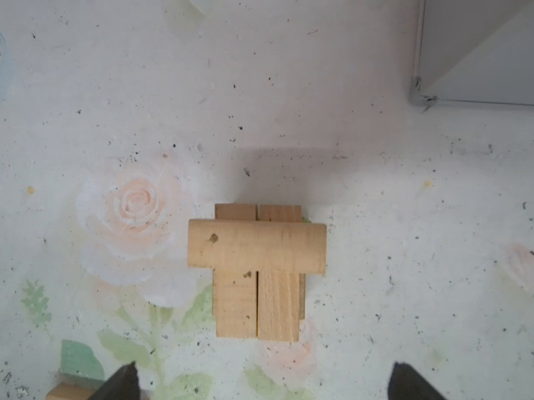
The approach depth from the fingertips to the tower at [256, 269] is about 0.069 m.
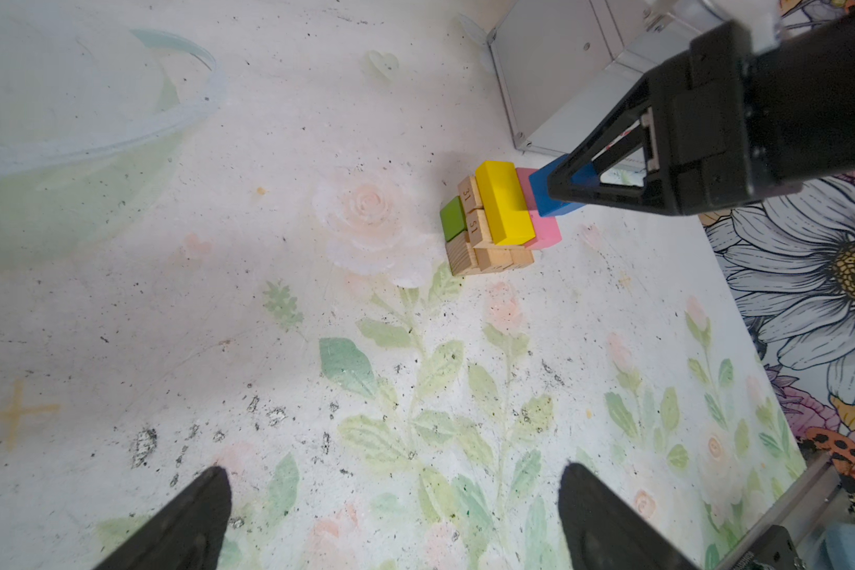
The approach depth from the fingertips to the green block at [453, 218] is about 0.243 m.
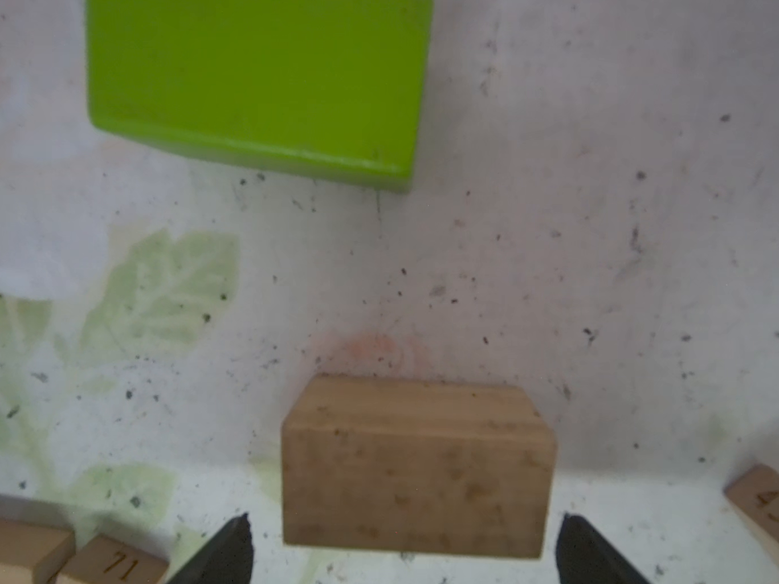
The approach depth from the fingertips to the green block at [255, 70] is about 0.018 m.
